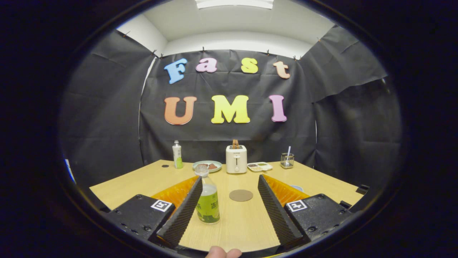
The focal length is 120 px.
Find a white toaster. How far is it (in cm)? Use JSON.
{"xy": [236, 154], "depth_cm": 65.2}
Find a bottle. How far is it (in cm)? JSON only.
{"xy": [207, 207], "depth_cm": 20.3}
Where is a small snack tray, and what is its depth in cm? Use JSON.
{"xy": [258, 167], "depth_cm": 71.6}
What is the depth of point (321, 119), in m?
0.925
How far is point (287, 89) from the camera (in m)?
1.037
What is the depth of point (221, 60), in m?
1.028
